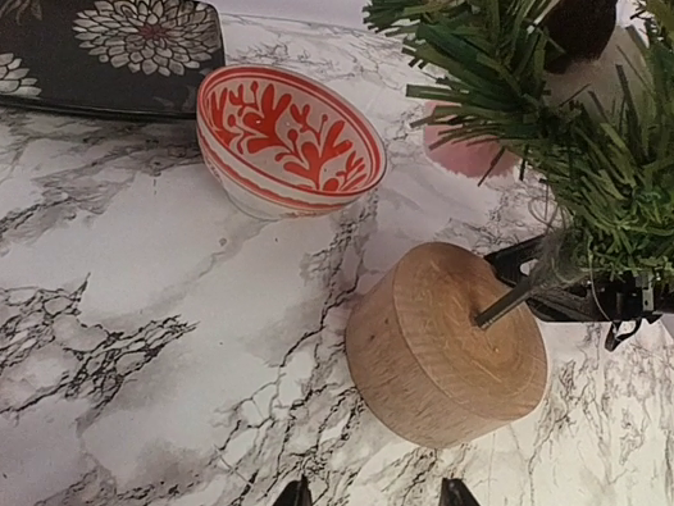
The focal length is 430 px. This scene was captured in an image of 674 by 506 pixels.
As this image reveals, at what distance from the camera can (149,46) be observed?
0.302 metres

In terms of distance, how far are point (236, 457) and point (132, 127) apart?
0.211 metres

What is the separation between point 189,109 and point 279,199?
112mm

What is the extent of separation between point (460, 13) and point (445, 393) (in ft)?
0.499

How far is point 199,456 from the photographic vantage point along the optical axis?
160 mm

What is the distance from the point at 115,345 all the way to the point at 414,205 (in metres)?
0.252

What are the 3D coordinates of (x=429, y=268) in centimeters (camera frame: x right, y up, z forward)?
(4.8, -0.8, 22.2)

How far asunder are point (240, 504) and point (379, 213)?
0.223 metres

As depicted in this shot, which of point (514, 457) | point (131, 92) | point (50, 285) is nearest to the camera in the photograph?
point (50, 285)

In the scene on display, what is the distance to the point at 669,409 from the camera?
14.47 inches

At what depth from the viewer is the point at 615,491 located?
25.2 cm

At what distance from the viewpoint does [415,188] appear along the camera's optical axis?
1.200 ft

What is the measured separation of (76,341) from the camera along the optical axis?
163 mm

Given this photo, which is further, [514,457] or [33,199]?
[514,457]

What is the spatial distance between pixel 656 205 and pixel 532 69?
0.205 feet

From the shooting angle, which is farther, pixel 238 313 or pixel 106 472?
pixel 238 313

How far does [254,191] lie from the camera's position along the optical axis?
203 mm

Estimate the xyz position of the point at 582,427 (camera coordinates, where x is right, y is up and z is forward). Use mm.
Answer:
(189, -135, 279)

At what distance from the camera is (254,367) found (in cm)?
19.8

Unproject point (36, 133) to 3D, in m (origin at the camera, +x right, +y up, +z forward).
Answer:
(-0.183, 0.074, 0.214)

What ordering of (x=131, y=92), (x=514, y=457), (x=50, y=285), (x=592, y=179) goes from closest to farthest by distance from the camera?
(x=592, y=179), (x=50, y=285), (x=514, y=457), (x=131, y=92)

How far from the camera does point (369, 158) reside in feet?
0.849

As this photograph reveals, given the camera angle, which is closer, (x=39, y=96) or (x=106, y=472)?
(x=106, y=472)
